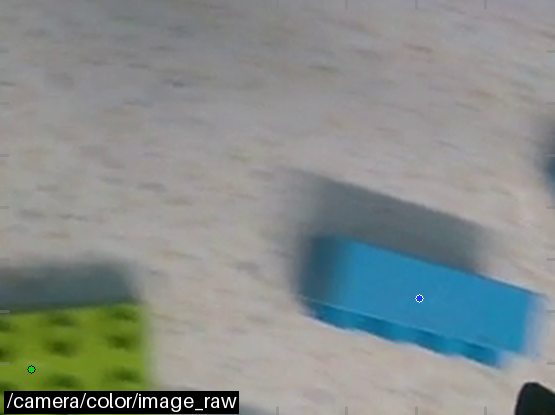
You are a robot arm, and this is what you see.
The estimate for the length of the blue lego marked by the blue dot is 3 inches.
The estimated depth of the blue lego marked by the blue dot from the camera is 9 inches.
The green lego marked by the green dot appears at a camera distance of 8 inches.
